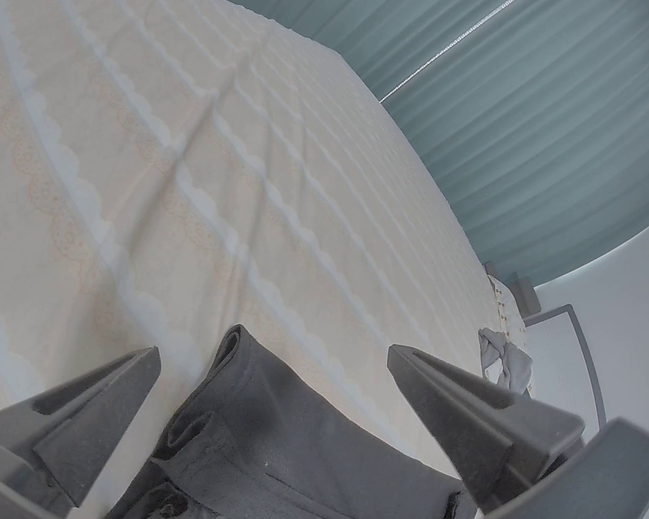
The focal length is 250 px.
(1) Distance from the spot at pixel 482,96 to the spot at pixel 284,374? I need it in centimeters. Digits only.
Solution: 164.0
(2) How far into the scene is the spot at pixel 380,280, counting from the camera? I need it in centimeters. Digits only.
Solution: 31.6
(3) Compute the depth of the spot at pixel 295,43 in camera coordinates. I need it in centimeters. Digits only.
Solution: 54.5
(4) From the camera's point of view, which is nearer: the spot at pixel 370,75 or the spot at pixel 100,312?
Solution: spot at pixel 100,312
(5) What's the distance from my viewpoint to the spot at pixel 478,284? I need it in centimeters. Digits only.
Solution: 100.3
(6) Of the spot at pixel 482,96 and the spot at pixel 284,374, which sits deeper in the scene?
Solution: spot at pixel 482,96
